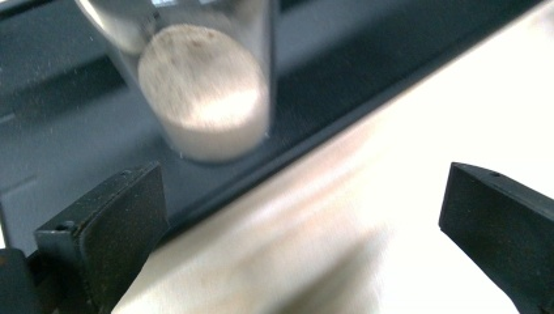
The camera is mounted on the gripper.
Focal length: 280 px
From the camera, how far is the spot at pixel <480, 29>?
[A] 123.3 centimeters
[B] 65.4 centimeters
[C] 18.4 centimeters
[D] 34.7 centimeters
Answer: C
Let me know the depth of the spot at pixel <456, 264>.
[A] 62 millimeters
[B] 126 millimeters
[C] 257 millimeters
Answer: B
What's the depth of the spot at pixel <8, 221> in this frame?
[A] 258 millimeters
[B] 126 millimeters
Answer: B
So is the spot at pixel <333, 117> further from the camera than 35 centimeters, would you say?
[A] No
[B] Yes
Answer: A
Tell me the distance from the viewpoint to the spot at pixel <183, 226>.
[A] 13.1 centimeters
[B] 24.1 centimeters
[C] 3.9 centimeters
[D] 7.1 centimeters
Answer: A
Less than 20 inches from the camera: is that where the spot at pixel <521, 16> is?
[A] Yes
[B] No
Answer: A
